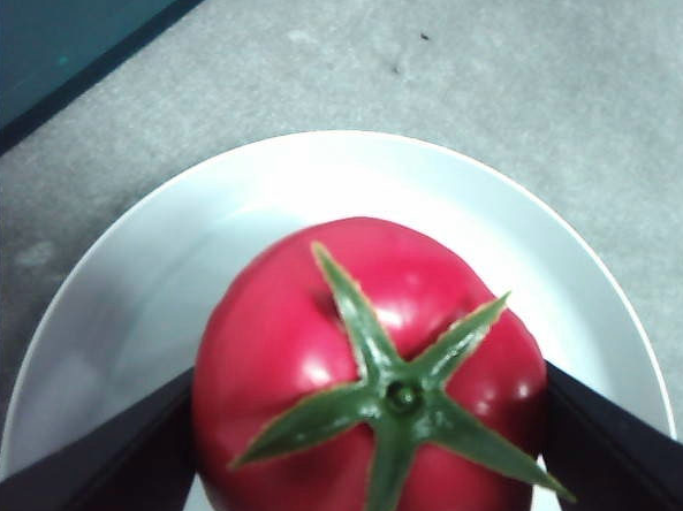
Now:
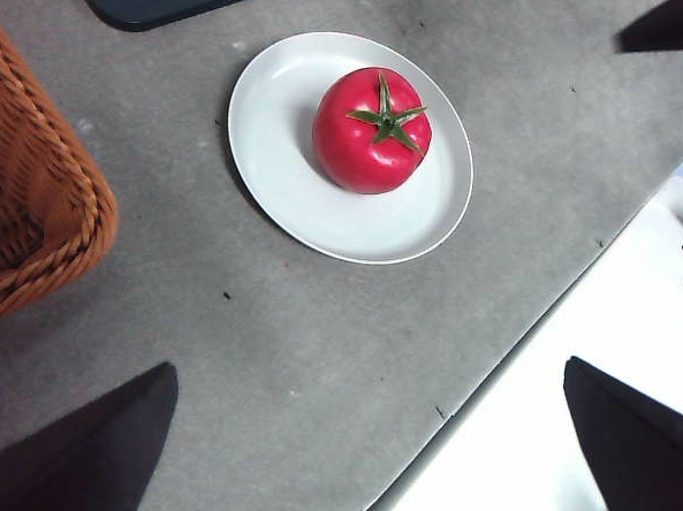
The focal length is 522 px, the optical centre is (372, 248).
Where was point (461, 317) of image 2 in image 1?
out of view
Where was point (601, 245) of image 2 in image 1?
out of view
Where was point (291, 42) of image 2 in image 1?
[146, 210]
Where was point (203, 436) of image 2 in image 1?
out of view
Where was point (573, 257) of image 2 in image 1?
out of view
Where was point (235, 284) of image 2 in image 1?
out of view
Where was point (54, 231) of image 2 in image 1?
out of view
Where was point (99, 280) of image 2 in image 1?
out of view
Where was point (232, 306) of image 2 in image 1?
out of view
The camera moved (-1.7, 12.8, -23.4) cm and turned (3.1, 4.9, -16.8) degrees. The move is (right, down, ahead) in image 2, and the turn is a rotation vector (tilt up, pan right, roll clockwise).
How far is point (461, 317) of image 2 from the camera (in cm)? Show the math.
In image 1: out of view, so can't triangulate
Estimated depth ≈ 38.5 cm
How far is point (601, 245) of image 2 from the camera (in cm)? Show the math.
In image 1: out of view, so can't triangulate
Estimated depth ≈ 46.2 cm
